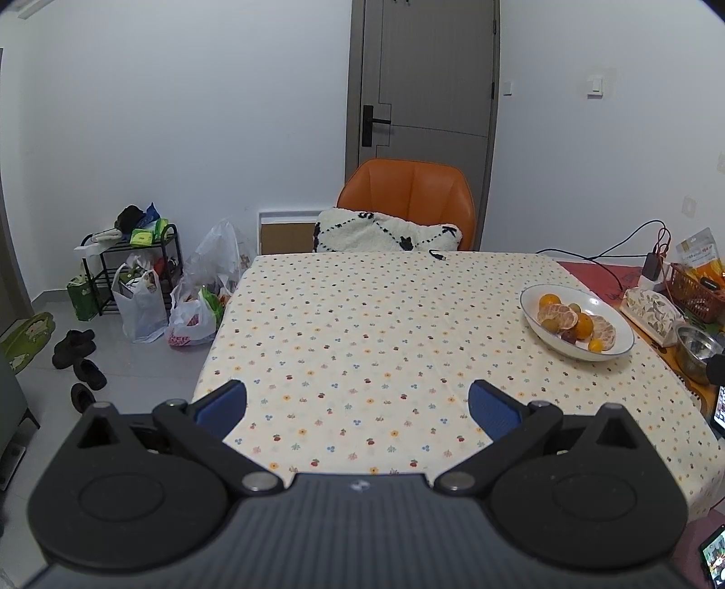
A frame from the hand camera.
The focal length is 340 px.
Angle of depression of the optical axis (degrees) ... 28
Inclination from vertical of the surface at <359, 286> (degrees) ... 90
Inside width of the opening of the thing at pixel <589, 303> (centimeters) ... 19.1
